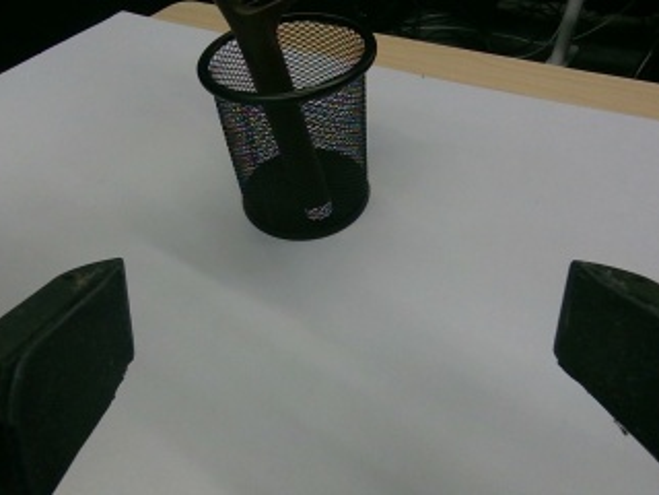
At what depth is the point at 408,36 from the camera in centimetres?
169.3

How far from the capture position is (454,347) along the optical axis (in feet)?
0.71

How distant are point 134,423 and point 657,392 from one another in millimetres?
200

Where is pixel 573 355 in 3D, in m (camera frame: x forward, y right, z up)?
(0.086, 0.045, -0.020)

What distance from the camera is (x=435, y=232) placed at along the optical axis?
0.872 ft

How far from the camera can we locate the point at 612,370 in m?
0.08

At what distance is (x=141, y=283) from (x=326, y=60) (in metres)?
0.17

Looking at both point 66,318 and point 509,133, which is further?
point 509,133

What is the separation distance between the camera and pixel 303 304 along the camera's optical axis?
238 mm

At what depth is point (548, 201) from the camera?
0.904 ft

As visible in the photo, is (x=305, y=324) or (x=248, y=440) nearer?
(x=248, y=440)

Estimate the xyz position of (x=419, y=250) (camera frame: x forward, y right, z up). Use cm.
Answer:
(25.7, 5.0, -0.2)

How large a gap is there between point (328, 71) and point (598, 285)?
20.9 cm

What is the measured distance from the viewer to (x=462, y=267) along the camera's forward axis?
247 millimetres

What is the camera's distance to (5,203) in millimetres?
311

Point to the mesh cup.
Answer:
(295, 128)

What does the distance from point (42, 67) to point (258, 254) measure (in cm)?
37.8

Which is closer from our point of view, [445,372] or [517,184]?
[445,372]
